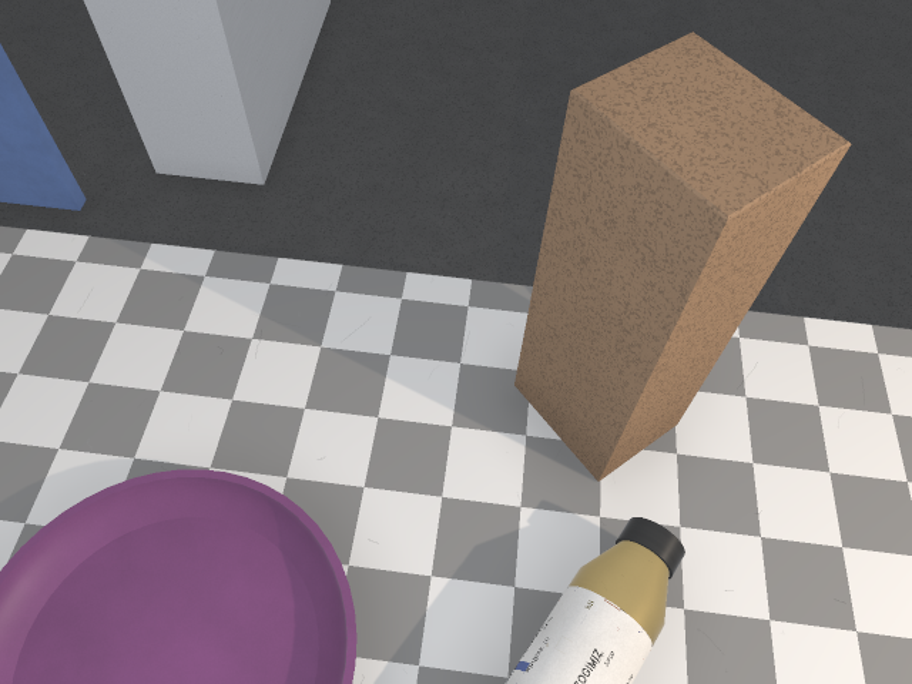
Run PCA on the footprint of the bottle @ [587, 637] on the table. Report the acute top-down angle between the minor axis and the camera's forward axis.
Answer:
around 54°
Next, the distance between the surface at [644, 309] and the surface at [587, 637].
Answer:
around 14.2 centimeters
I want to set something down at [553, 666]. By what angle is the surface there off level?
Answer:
around 26°
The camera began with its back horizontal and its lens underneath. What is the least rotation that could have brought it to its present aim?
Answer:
around 33°
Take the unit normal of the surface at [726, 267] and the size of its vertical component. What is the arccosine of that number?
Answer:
around 90°
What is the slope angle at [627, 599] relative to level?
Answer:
around 5°
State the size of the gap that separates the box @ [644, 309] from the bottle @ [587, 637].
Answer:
around 3.0 centimeters
